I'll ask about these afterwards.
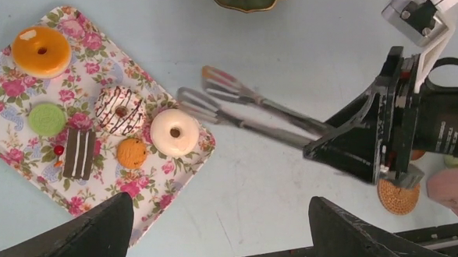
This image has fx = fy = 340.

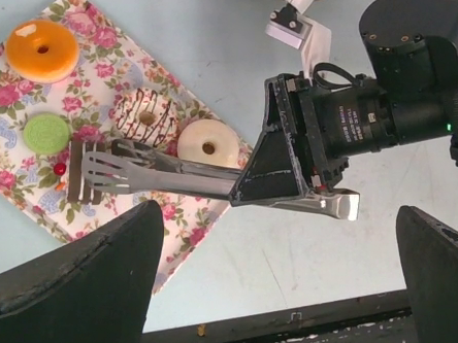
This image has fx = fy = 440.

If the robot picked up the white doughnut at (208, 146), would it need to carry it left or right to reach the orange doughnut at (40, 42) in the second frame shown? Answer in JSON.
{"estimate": "left"}
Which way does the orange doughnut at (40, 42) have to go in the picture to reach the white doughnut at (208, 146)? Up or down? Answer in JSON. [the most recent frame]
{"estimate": "down"}
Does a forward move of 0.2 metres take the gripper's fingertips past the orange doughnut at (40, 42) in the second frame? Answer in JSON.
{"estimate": false}
